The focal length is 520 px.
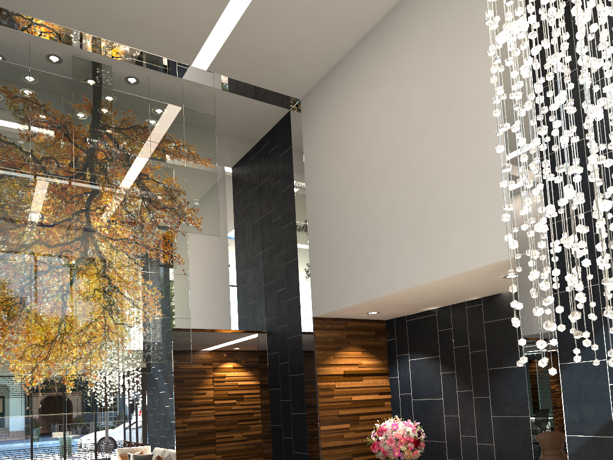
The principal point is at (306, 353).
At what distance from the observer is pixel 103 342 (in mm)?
6034

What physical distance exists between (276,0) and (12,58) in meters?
3.29

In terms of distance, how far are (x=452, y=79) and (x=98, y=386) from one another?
4958 millimetres

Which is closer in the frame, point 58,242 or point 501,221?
point 501,221

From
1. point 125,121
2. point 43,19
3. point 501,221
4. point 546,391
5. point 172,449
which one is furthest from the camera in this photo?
point 172,449

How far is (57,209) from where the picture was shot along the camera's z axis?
19.4ft

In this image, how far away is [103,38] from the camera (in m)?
5.94

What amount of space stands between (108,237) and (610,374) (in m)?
5.41

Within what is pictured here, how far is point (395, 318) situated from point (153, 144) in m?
4.03

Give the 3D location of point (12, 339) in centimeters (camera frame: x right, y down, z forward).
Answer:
(-315, -16, 554)

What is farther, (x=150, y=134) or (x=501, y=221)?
(x=150, y=134)

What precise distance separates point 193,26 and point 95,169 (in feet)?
6.50

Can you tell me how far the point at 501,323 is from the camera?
603cm

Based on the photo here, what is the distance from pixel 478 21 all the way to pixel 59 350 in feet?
17.6

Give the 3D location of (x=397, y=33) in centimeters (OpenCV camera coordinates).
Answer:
(100, -350, 564)

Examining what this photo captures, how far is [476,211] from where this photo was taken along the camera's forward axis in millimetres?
4744

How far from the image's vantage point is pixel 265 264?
326 inches

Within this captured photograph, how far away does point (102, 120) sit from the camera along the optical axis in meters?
6.28

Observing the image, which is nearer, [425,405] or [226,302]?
[425,405]

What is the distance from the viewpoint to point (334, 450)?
23.2ft

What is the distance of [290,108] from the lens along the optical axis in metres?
7.58

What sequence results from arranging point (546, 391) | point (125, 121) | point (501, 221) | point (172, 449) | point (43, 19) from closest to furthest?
1. point (546, 391)
2. point (501, 221)
3. point (43, 19)
4. point (125, 121)
5. point (172, 449)

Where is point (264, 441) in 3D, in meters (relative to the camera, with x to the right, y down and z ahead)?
(-0.67, 1.41, 8.29)
